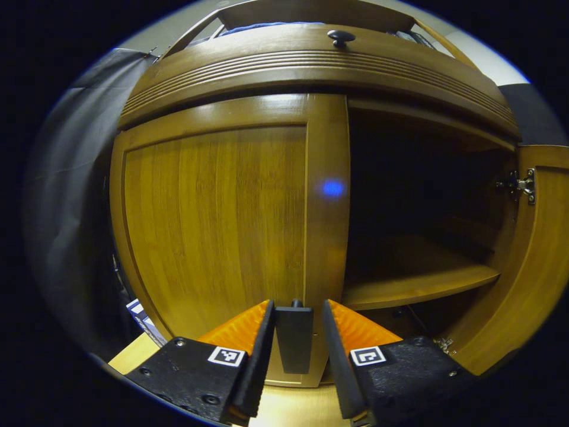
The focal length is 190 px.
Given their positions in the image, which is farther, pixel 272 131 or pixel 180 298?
pixel 180 298

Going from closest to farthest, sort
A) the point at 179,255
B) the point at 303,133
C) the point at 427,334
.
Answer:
the point at 303,133 → the point at 179,255 → the point at 427,334

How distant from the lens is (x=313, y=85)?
0.117 m

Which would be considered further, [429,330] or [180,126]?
[429,330]

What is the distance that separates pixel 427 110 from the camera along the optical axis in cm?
10.8

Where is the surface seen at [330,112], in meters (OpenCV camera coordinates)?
(0.033, -0.088, 0.122)

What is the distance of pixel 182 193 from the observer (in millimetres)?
153

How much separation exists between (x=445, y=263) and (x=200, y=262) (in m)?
0.322

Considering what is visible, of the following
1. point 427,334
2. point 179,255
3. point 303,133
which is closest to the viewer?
point 303,133

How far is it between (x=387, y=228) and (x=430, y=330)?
0.340 m

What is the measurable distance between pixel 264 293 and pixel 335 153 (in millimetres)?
153

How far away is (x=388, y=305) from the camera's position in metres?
0.148

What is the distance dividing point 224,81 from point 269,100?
5.2 centimetres

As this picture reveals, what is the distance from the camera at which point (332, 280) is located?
0.151m

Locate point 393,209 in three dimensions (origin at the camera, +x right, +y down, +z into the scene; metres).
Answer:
(0.228, -0.010, 0.352)

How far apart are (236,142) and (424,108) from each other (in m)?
0.169

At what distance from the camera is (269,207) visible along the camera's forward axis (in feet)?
0.482

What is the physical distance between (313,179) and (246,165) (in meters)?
0.053

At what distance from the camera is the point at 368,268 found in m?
0.218

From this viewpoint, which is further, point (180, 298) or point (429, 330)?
point (429, 330)

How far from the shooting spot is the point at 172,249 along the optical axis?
0.557ft

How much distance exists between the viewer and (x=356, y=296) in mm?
163

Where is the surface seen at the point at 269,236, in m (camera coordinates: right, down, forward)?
(-0.012, 0.021, 0.152)
